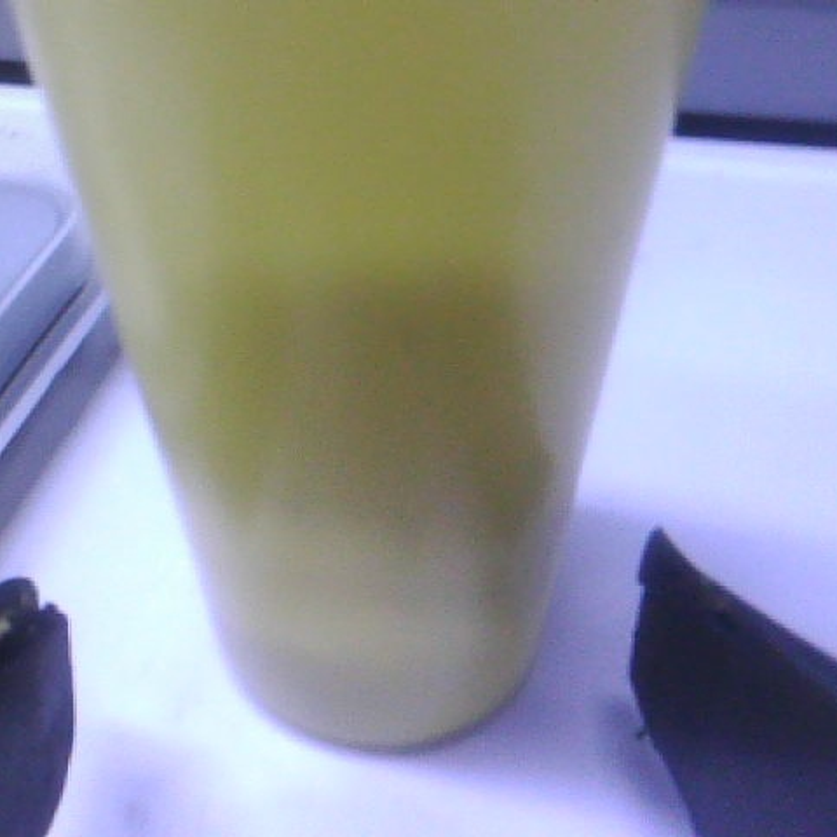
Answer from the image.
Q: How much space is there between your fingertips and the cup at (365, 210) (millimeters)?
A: 67 mm.
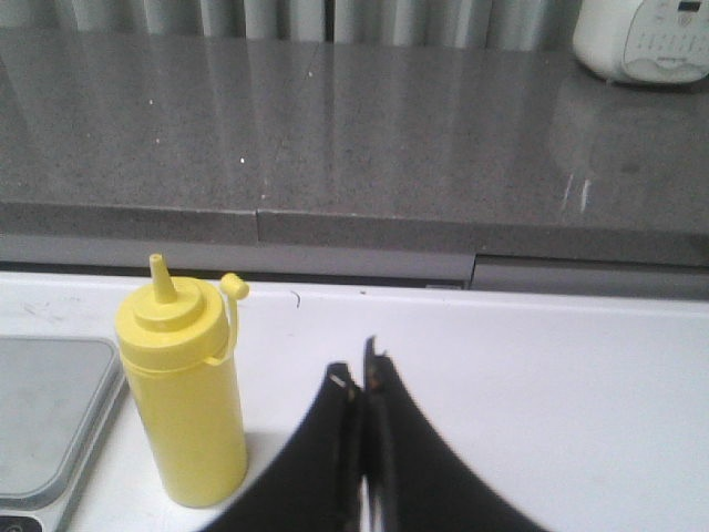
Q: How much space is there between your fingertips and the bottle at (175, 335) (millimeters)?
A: 200 mm.
